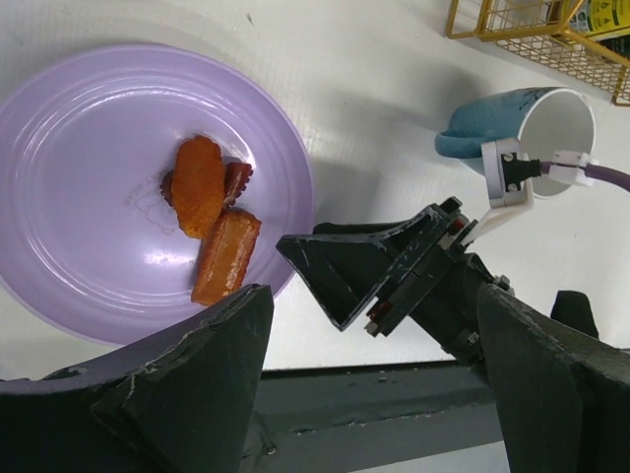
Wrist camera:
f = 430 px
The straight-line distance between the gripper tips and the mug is 22.3 centimeters.
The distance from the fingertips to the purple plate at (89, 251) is 23.5 centimeters.
